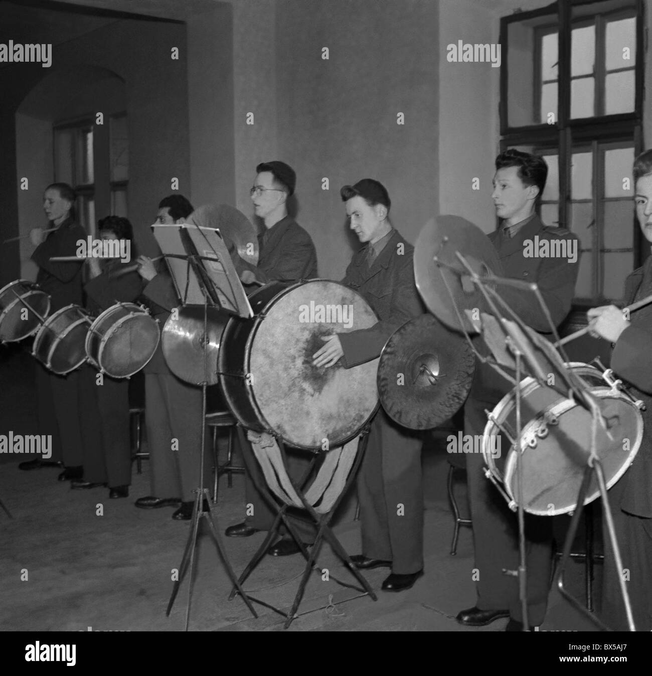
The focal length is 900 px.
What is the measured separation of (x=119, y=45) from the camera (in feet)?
25.6

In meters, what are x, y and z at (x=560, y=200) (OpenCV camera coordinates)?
(1.36, -0.79, 5.23)

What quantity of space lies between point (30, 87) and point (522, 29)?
6004mm

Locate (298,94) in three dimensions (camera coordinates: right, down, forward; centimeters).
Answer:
(-19, -174, 643)

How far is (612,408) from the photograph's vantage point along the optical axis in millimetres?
2381

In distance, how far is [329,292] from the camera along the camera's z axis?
3416 millimetres

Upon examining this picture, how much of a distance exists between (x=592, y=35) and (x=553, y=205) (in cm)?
97

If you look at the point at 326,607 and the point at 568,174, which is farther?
the point at 568,174

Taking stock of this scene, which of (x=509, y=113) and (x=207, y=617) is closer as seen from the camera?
(x=207, y=617)

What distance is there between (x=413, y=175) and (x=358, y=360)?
243 cm

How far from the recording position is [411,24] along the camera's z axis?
18.0ft

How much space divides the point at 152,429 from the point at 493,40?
10.0 feet

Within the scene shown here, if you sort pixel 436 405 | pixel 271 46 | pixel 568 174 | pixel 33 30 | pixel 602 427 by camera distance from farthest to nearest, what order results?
pixel 33 30
pixel 271 46
pixel 568 174
pixel 436 405
pixel 602 427

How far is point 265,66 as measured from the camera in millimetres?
6543

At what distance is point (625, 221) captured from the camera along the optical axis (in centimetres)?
503

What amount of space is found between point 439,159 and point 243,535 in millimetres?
2481

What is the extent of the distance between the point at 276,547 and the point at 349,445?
946mm

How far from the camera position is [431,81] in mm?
5406

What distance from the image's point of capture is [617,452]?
2.51 metres

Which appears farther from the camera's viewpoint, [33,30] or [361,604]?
[33,30]

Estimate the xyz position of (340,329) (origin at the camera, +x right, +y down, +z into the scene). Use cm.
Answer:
(5, -3, 345)

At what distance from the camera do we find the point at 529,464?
2.40 metres

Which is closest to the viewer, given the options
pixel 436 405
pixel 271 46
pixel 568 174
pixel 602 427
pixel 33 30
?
pixel 602 427
